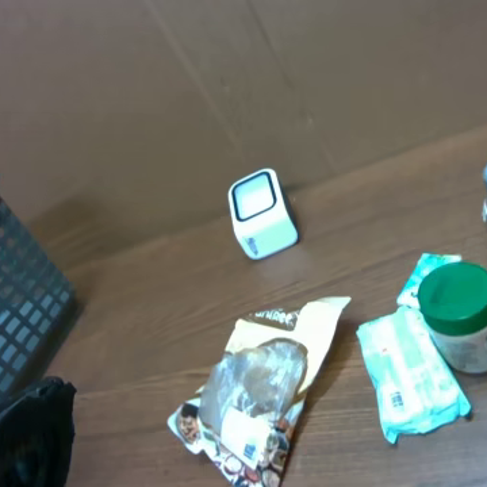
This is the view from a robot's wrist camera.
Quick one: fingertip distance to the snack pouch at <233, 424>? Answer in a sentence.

The Euclidean distance from the gripper fingertips to the snack pouch at <233, 424> is 36.5cm.

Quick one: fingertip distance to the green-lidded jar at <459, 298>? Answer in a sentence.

The Euclidean distance from the gripper fingertips to the green-lidded jar at <459, 298> is 30.3cm.

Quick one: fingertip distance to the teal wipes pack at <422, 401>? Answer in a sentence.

The Euclidean distance from the gripper fingertips to the teal wipes pack at <422, 401> is 32.6cm.

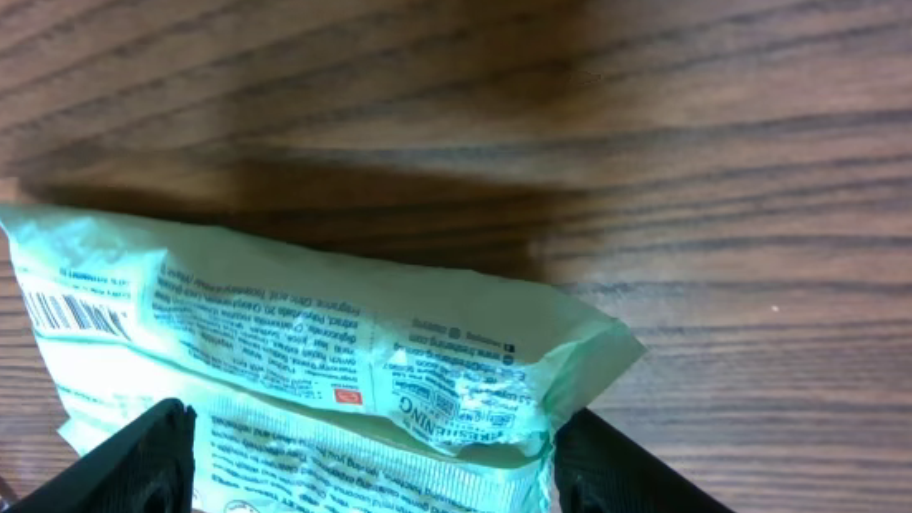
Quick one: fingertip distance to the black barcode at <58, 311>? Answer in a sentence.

The Euclidean distance from the gripper fingertips to the black barcode at <58, 311> is 7.1cm.

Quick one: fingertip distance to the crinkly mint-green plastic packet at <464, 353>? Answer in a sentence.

The Euclidean distance from the gripper fingertips to the crinkly mint-green plastic packet at <464, 353> is 2.3cm.

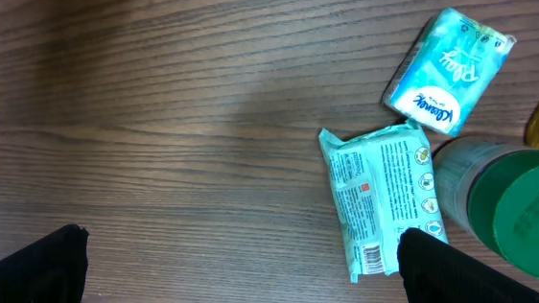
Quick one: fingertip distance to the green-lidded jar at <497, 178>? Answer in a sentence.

The Euclidean distance from the gripper fingertips to the green-lidded jar at <497, 178> is 15.4cm.

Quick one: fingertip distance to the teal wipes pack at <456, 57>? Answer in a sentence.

The Euclidean distance from the gripper fingertips to the teal wipes pack at <456, 57> is 19.6cm.

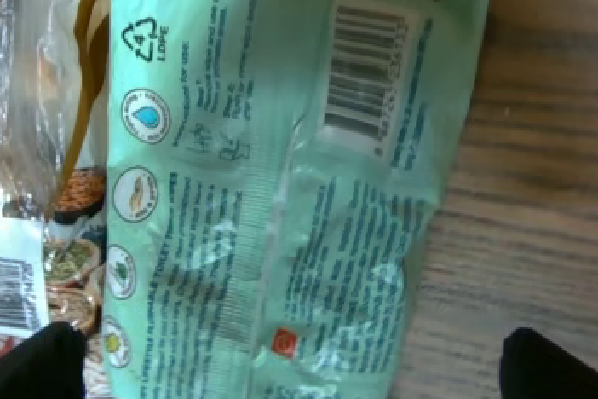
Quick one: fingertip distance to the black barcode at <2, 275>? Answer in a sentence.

The Euclidean distance from the gripper fingertips to the black barcode at <2, 275> is 8.7cm.

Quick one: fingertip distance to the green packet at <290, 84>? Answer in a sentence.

The Euclidean distance from the gripper fingertips to the green packet at <290, 84> is 5.0cm.

